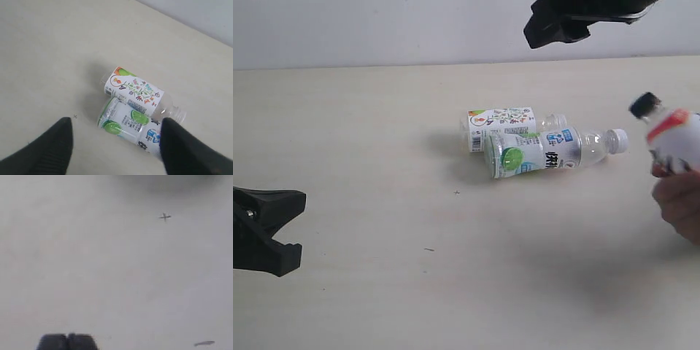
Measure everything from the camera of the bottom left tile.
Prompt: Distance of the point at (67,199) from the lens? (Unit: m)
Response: Around 0.35m.

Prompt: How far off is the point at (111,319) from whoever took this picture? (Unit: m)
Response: Around 0.29m.

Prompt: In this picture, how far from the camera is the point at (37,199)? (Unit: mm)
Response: Around 343mm.

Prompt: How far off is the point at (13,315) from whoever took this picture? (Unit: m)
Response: Around 0.28m.

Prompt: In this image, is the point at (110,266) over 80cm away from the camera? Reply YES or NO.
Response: NO.

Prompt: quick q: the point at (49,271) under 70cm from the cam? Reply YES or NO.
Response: YES.

